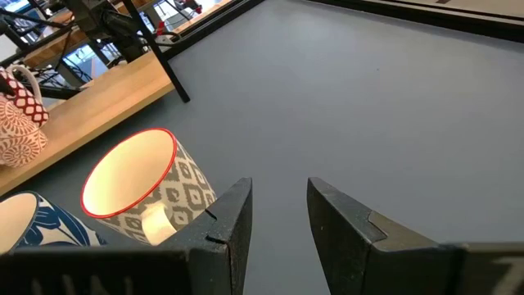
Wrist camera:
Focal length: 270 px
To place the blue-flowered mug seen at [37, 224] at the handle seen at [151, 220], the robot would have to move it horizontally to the right in the image.
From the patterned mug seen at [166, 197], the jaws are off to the right as seen in the photo.
